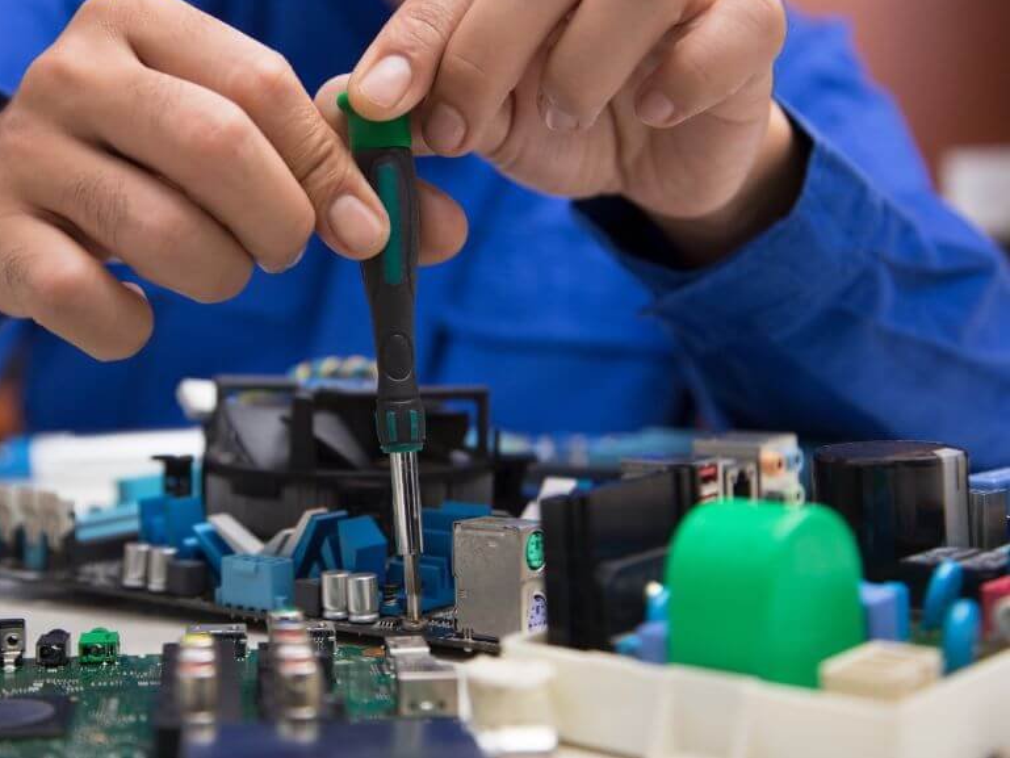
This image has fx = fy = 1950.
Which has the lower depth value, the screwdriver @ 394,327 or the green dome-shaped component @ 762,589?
green dome-shaped component

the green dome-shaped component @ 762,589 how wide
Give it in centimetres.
4.6

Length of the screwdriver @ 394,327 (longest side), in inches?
6.2

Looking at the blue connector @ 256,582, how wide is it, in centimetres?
2.3

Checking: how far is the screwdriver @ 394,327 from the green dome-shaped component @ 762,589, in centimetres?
17.9

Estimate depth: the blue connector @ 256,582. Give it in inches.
24.9

